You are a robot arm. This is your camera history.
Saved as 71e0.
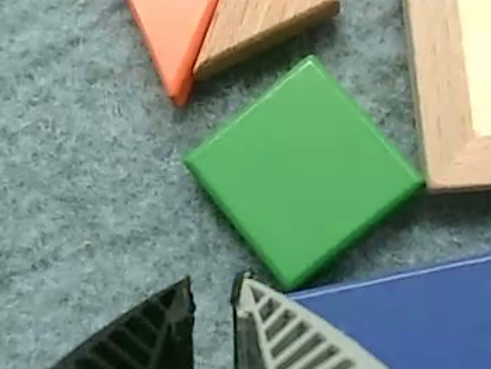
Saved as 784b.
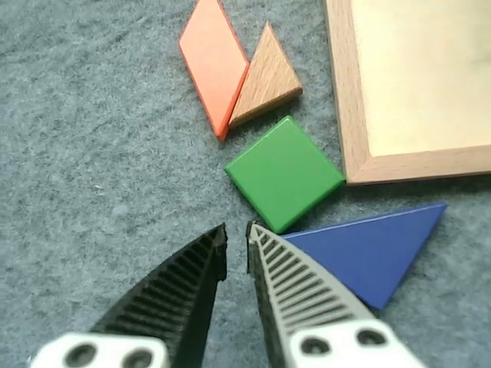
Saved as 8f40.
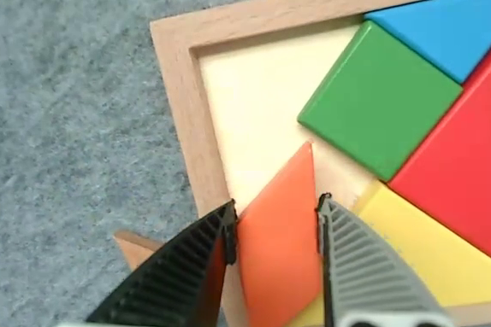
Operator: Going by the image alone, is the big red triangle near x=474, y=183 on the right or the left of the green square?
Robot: right
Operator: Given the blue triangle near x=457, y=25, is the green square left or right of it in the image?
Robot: left
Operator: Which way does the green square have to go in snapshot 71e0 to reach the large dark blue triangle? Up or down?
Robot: down
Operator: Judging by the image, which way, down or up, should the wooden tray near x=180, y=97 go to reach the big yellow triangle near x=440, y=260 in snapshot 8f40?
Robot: down
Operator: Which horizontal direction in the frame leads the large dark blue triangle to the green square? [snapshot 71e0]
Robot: left
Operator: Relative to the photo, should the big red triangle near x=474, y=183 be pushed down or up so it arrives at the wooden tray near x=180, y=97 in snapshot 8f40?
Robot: up
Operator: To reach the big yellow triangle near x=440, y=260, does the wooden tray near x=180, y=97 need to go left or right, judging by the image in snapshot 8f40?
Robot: right
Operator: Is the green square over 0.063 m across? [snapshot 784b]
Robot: no
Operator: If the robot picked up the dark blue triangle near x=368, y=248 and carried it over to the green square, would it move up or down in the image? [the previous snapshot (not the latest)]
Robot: up
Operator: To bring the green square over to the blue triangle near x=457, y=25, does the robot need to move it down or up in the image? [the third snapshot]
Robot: up
